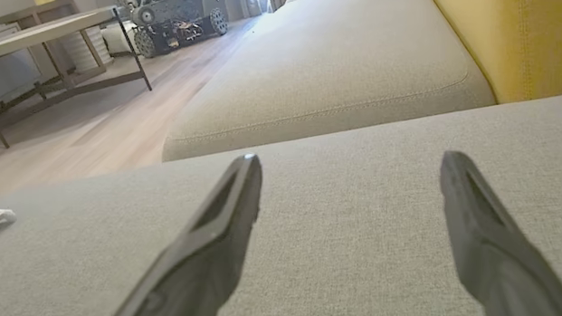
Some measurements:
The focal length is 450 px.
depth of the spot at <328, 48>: 87.6 centimetres
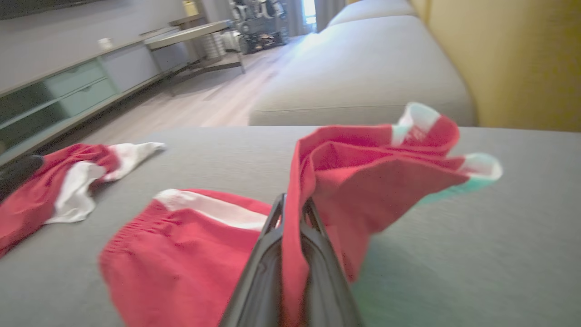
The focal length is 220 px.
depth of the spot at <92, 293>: 22.6 centimetres
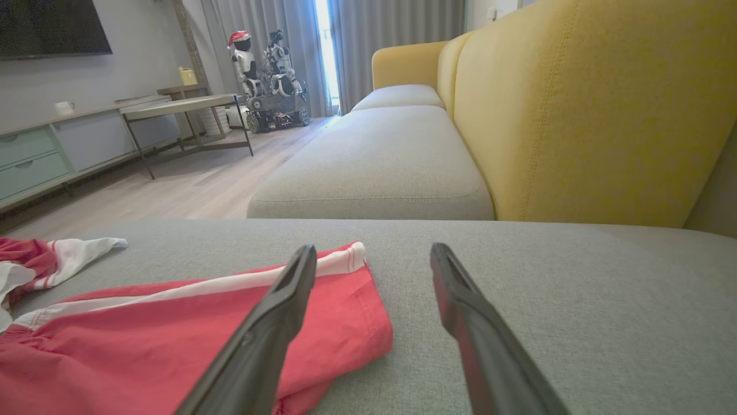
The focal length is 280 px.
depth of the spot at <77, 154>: 179.4 centimetres
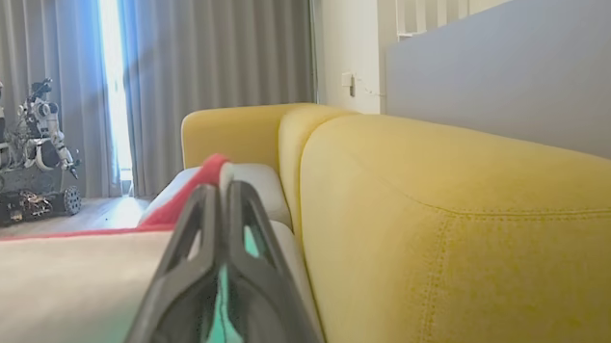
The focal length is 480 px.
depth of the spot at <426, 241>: 45.4 centimetres
